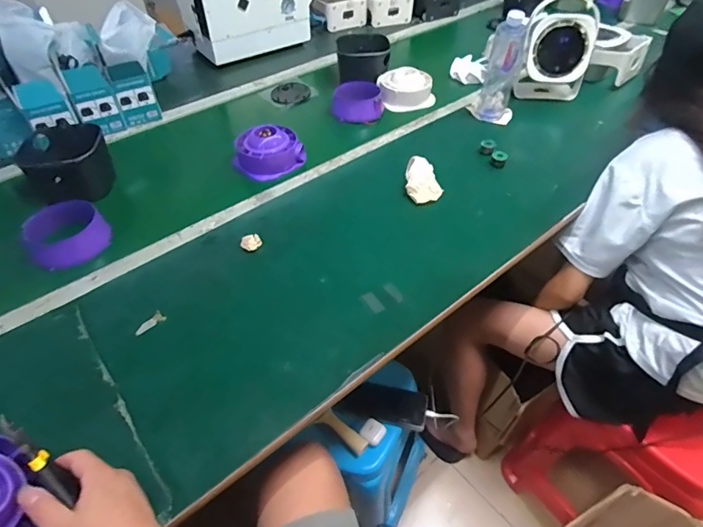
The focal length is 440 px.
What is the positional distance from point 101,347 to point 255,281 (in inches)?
9.38

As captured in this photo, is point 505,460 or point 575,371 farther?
point 505,460

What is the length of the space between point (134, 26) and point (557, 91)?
105.1 centimetres

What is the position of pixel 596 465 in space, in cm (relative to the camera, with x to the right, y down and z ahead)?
(64.0, 52.8, 115.4)

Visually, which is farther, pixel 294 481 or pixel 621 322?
pixel 621 322

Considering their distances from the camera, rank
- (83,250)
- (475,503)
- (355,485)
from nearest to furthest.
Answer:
(83,250) → (355,485) → (475,503)

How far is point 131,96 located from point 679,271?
45.98 inches

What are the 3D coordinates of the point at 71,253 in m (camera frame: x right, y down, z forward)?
(-0.474, -0.017, 0.745)

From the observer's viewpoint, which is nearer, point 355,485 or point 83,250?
point 83,250

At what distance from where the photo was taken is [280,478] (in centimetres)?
62.0

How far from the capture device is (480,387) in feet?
3.792

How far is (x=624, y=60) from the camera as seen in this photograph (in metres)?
1.143

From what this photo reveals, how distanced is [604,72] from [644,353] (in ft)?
2.757

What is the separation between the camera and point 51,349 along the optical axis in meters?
0.635

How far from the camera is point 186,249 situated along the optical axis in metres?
0.776

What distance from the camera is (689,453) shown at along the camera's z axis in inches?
32.44

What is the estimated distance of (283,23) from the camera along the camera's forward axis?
134.3 cm

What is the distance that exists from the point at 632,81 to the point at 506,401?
917mm

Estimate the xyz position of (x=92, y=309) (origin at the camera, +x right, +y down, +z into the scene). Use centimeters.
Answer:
(-40.5, 7.2, 68.8)

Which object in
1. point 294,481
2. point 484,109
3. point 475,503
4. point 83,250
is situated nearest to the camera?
point 294,481

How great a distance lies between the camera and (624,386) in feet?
2.734

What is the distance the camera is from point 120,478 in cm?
45.0

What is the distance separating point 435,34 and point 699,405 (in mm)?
1407
